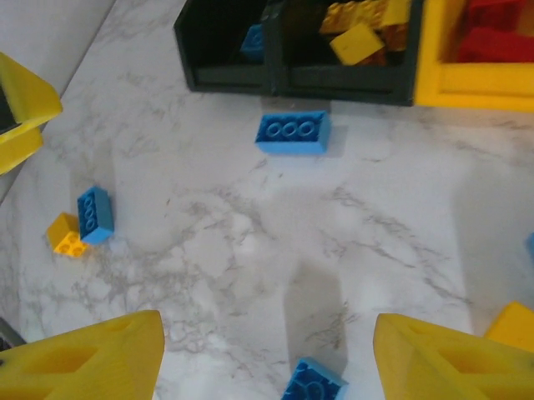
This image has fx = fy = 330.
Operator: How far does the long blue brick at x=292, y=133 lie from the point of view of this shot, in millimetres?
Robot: That's 288 millimeters.
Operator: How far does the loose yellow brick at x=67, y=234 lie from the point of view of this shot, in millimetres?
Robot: That's 371 millimeters.
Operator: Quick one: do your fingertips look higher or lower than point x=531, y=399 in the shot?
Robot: In the shot, the fingertips appear higher than point x=531, y=399.
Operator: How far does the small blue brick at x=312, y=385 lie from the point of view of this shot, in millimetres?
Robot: That's 219 millimeters.
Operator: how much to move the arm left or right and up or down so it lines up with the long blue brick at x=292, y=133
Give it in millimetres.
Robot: Move the gripper 19 millimeters to the right and 7 millimeters up.
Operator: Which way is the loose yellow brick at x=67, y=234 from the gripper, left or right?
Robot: Hmm, left.
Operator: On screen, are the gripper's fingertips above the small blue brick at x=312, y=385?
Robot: Yes.
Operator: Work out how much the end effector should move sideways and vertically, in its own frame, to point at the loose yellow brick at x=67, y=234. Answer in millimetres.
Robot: The sideways and vertical offset from the gripper's axis to the loose yellow brick at x=67, y=234 is 231 millimeters to the left and 116 millimeters down.
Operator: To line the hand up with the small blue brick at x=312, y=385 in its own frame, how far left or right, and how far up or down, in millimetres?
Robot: To center the small blue brick at x=312, y=385 on the tool axis, the gripper moves 29 millimeters to the right and 132 millimeters down.
